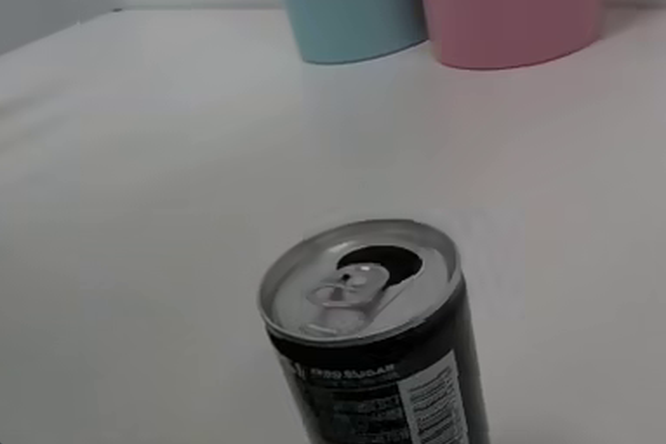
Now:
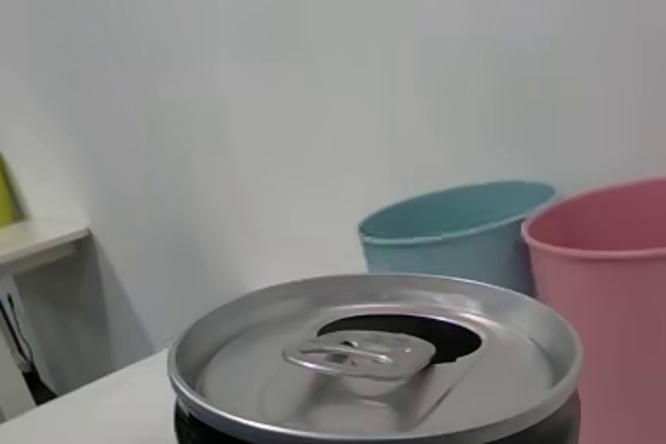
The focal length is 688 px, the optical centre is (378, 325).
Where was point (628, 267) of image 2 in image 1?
out of view
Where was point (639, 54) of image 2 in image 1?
out of view
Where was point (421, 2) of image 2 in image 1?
out of view
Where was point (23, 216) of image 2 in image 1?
out of view
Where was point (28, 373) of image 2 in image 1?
out of view
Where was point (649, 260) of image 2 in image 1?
out of view
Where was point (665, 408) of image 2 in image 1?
out of view
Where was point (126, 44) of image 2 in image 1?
out of view
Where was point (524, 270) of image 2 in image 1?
out of view
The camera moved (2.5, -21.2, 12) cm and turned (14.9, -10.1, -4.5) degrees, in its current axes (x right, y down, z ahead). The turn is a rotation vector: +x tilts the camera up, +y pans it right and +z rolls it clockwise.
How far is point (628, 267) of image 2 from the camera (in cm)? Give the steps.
In image 1: out of view, so can't triangulate
Estimated depth ≈ 36.7 cm
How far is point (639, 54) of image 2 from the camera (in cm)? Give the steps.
In image 1: out of view, so can't triangulate
Estimated depth ≈ 48.4 cm
